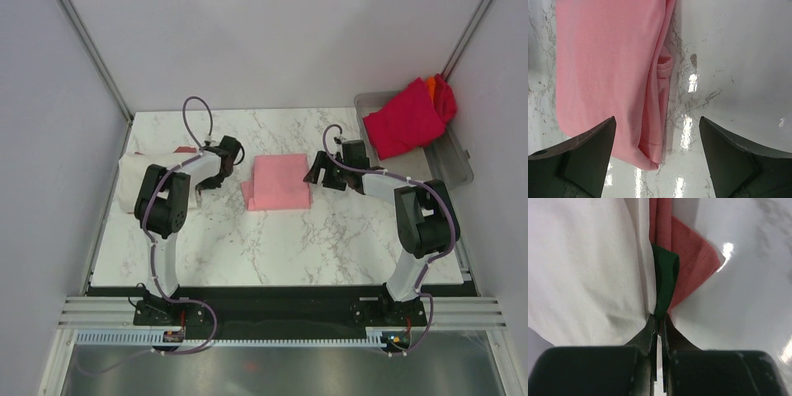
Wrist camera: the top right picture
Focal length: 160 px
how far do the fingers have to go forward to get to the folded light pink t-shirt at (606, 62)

0.071 m

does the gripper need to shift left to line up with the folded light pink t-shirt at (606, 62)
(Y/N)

Y

